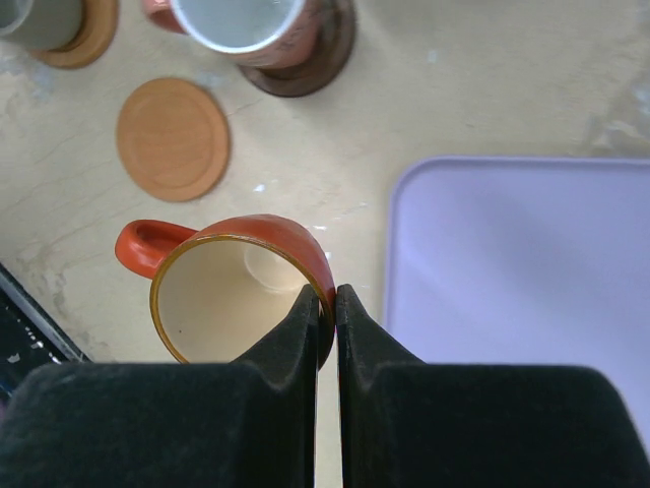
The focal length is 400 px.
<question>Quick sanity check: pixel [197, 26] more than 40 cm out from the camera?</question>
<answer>no</answer>
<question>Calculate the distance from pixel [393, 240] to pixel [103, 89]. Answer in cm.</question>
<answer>24.9 cm</answer>
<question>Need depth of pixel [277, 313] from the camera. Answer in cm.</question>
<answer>17.8 cm</answer>
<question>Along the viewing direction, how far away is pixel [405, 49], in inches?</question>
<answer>10.5 in</answer>
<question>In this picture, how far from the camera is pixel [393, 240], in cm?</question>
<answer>29.1 cm</answer>
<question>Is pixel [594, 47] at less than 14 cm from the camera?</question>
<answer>no</answer>
